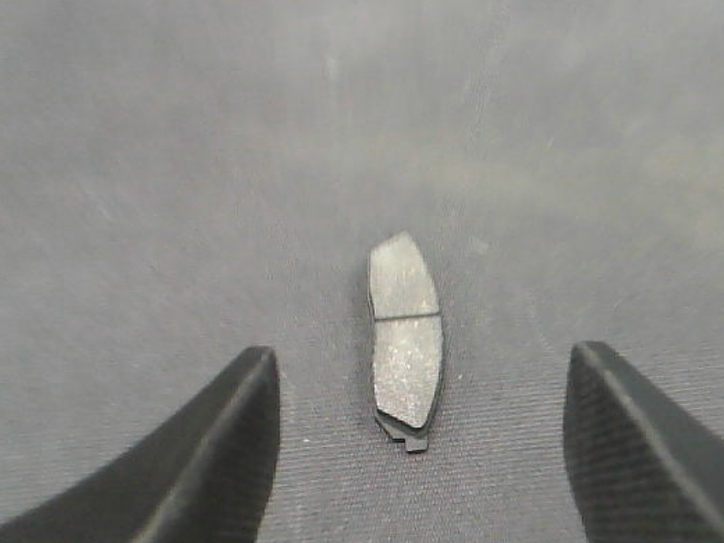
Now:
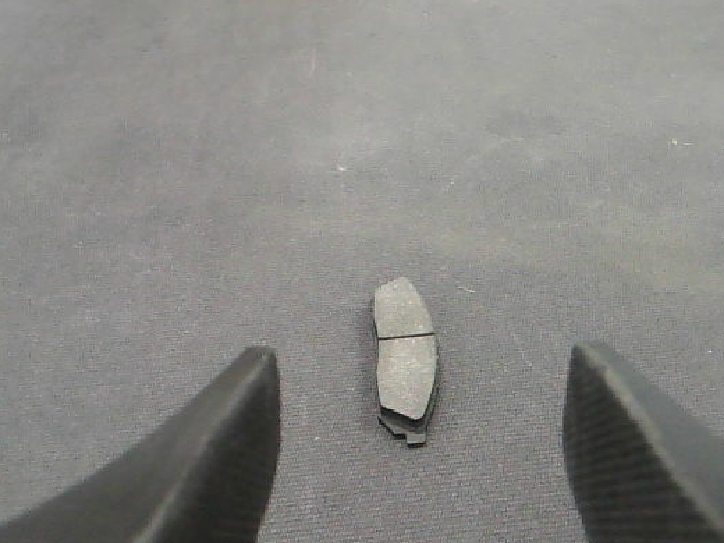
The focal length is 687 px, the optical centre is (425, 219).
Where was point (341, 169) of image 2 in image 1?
[331, 66]
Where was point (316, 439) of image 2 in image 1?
[306, 441]
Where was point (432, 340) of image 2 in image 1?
[437, 322]
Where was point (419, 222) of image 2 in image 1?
[425, 147]
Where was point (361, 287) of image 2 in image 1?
[356, 239]
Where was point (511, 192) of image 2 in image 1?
[536, 106]
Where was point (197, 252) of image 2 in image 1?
[162, 186]
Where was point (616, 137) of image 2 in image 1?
[667, 23]
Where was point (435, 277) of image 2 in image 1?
[442, 227]
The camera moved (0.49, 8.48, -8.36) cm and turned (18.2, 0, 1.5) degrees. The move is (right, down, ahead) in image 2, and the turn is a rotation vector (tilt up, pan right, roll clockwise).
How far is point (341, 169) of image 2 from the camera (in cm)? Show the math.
Same point in image 1: (331, 66)
Lens distortion: small
Without the rotation = (331, 66) rotated by (-18.2, 0, -1.5) degrees = (332, 289)
Disparity in y = 289 - 169 = 120 px
Pixels from centre = 289 - 219 = 70 px
Depth = (focal length * move down - pixels from centre * move ahead) / disparity = (687 * 8.48 - 70 * (-8.36)) / 120 = (5825.76 - (-585.2)) / 120 = 6410.96 / 120 = 53.4 cm
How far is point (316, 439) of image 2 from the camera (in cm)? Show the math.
Same point in image 1: (306, 441)
Lens distortion: small
Without the rotation = (306, 441) rotated by (-18.2, 0, -1.5) degrees = (295, 724)
Disparity in y = 724 - 439 = 285 px
Pixels from centre = 724 - 219 = 505 px
Depth = (focal length * move down - pixels from centre * move ahead) / disparity = (687 * 8.48 - 505 * (-8.36)) / 285 = (5825.76 - (-4221.8)) / 285 = 10047.56 / 285 = 35.3 cm
